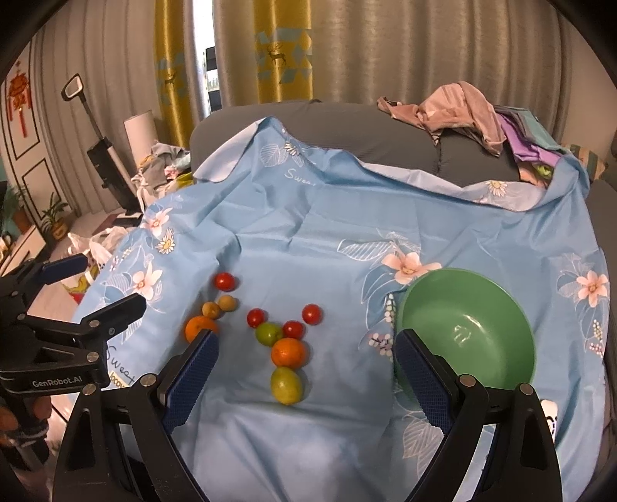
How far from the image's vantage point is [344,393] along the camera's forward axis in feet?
0.799

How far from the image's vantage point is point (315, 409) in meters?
0.232

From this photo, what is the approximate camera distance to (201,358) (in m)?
0.090

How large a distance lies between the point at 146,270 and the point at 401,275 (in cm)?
46.5

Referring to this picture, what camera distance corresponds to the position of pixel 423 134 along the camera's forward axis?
51.9 centimetres

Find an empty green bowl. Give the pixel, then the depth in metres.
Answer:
[468,331], 0.284 metres

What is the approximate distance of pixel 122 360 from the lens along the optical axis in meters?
0.262

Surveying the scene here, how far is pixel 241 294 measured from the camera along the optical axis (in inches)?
14.31

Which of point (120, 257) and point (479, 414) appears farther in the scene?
point (120, 257)

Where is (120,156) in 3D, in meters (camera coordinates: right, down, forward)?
(-1.151, -0.664, 1.010)

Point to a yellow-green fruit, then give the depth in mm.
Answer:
[285,385], 233 mm

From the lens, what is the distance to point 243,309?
34.4cm

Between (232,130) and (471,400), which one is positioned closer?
(471,400)

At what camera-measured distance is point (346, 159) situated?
0.549 metres

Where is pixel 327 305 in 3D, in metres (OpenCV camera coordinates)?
(0.030, 0.060, 0.345)

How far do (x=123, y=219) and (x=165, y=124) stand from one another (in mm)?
633

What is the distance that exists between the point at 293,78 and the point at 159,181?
0.694 m

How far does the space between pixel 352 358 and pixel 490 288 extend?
0.729 ft

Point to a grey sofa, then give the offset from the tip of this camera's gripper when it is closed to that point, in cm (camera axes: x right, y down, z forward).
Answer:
(347,131), offset (10.5, -39.0, 42.4)

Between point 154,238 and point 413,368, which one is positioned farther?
point 154,238
